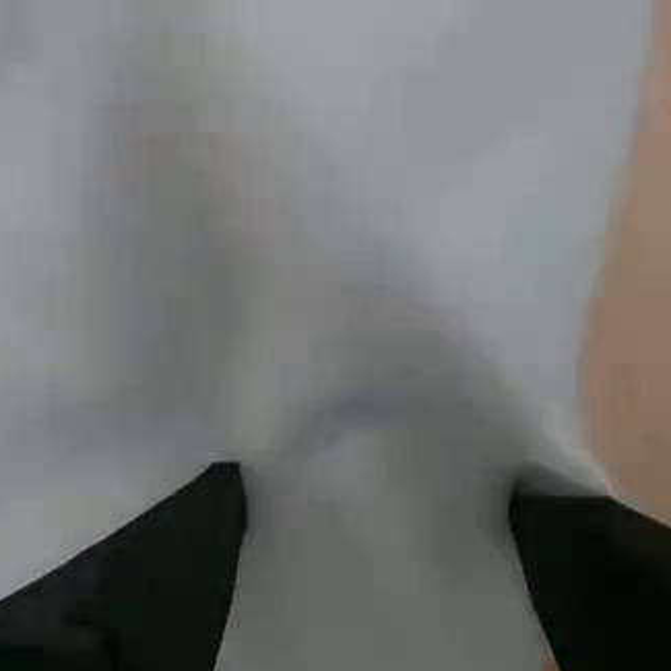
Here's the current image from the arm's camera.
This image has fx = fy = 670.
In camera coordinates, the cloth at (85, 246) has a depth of one hundred seventeen millimetres.
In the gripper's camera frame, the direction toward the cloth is up.
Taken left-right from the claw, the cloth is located fifty millimetres left.
